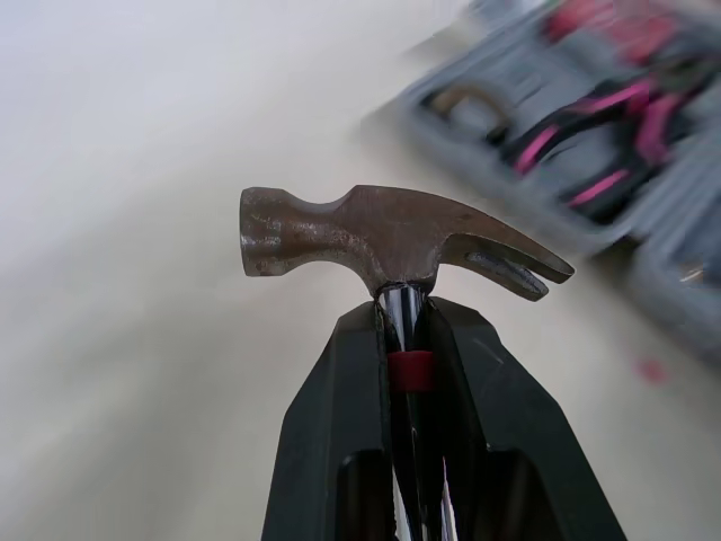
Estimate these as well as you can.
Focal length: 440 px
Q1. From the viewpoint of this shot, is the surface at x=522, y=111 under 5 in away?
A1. no

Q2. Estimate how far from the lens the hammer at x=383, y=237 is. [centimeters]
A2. It's roughly 9.8 cm from the lens.

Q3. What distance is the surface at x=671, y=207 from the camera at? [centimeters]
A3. It's about 17.8 cm away.

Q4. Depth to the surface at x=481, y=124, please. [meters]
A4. 0.208 m, roughly.

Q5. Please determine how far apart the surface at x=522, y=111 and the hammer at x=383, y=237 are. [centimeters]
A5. I'd say 15.4 cm.

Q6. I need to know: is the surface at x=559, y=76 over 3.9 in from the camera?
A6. yes

